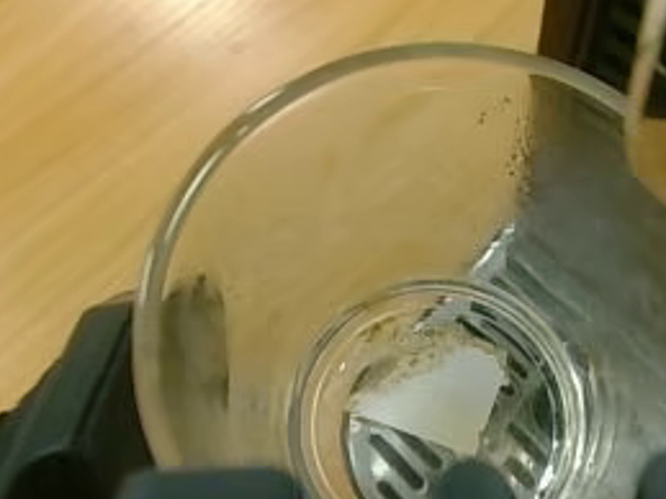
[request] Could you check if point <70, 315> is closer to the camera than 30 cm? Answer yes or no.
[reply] yes
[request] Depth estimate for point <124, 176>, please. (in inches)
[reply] It's 9.2 in away.
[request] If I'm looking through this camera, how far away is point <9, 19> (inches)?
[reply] Looks like 10.3 in.
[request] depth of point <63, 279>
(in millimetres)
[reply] 221 mm or so.
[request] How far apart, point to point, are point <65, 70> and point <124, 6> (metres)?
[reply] Straight line: 0.028 m.
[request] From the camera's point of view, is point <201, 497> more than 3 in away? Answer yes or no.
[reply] no
